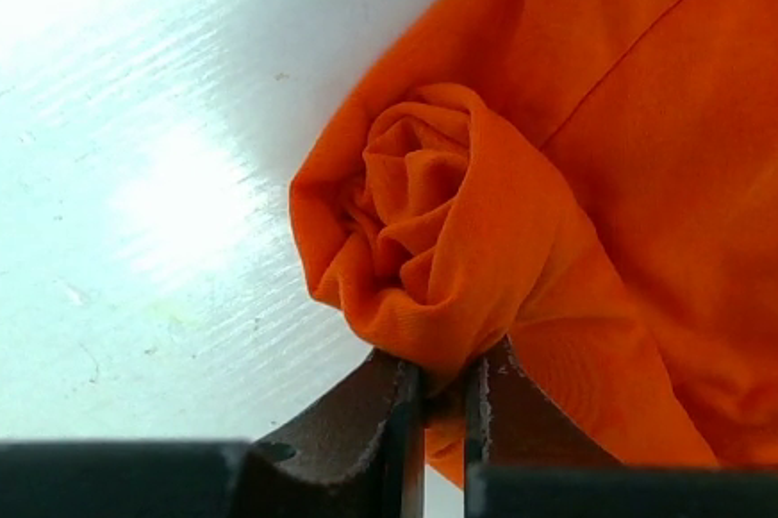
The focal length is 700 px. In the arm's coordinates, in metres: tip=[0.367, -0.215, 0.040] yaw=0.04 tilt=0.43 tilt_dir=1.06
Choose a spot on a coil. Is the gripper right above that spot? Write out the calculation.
Coil: pixel (416, 193)
Spot straight below the gripper: (438, 267)
Error right in the image: about -0.008 m
Error up in the image: about 0.031 m
Image right, in the arm's axes = (cos(yaw), sin(yaw)) = (cos(0.04), sin(0.04)) = (0.999, 0.040)
Image up, in the arm's axes = (-sin(yaw), cos(yaw)) = (-0.040, 0.999)
Move = error right * image right + error up * image up = -0.008 * (0.999, 0.040) + 0.031 * (-0.040, 0.999) = (-0.009, 0.031) m
Goal = tip + move = (0.367, -0.215) + (-0.009, 0.031) = (0.358, -0.184) m
Length of the move = sqrt((-0.009)^2 + 0.031^2) = 0.032 m
Lined up (within 0.02 m)? 0.032 >= 0.02, so no
